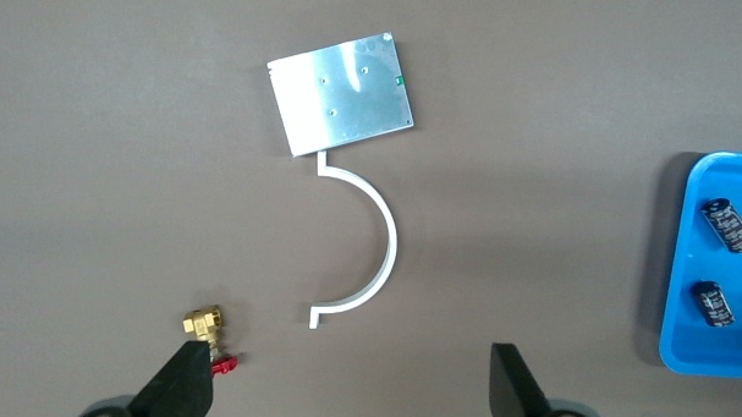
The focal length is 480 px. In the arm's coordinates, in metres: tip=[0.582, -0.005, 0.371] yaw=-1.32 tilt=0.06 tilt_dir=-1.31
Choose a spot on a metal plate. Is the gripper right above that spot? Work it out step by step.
Metal plate: at (340, 93)
Spot straight below the gripper: (352, 216)
Error right in the image ≈ -0.008 m
Error up in the image ≈ 0.133 m
Image right, in the arm's axes = (cos(yaw), sin(yaw)) = (cos(-1.32), sin(-1.32)) = (0.248, -0.969)
Image up, in the arm's axes = (-sin(yaw), cos(yaw)) = (0.969, 0.248)
Move = error right * image right + error up * image up = -0.008 * (0.248, -0.969) + 0.133 * (0.969, 0.248) = (0.127, 0.041) m
Goal = tip + move = (0.582, -0.005) + (0.127, 0.041) = (0.709, 0.036) m
Distance to move = sqrt(0.127^2 + 0.041^2) = 0.133 m
Lined up (within 0.02 m)? 0.133 >= 0.02, so no
